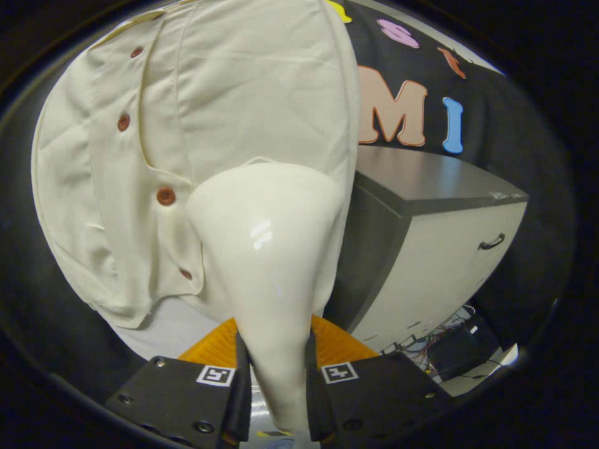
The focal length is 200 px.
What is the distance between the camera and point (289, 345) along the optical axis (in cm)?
9.1

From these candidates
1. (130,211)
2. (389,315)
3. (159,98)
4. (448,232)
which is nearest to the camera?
(159,98)

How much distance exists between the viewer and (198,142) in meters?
0.113

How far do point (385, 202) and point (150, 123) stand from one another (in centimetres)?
19.1

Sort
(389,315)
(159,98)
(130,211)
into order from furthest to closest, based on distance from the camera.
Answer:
(389,315) > (130,211) > (159,98)

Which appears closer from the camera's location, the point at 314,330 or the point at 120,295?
the point at 314,330

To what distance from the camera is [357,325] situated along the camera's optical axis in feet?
0.765

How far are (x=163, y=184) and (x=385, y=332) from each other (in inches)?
16.64

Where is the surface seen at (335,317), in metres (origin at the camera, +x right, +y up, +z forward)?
(0.058, -0.162, 0.272)

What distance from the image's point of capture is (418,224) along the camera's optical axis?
140 mm

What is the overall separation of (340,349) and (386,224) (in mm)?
112

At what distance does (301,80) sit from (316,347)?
0.620 feet

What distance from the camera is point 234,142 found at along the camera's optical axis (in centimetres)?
11.8

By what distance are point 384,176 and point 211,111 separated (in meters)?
0.153

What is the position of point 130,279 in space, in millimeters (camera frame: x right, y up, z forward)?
(-169, -63, 142)

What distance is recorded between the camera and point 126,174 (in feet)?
0.337

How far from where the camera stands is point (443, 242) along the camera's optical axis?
0.168m

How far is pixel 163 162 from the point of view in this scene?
11.4 centimetres

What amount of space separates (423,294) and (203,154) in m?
0.325

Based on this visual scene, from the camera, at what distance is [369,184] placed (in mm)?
161

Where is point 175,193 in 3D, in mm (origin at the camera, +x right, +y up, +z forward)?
(-92, 27, 127)

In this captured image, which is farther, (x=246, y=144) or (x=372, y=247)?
(x=372, y=247)

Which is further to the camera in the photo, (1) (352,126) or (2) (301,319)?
(1) (352,126)
